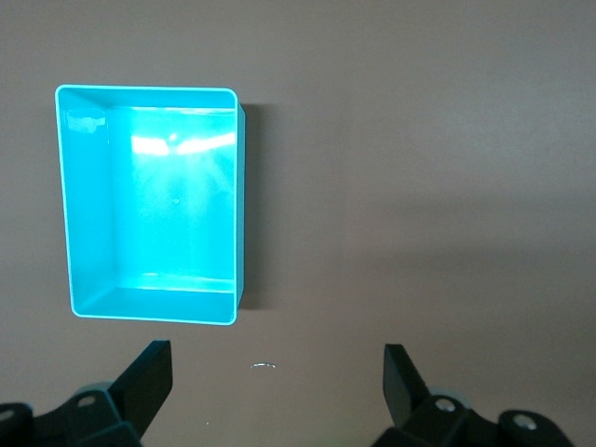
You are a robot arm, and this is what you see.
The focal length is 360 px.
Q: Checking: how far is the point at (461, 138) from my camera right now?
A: 0.555 m
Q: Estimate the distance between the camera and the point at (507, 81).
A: 0.539 m
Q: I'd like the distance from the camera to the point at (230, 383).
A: 0.640 m
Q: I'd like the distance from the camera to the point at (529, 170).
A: 0.560 m
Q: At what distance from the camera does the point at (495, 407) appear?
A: 0.630 m
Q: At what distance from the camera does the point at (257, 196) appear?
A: 0.581 m
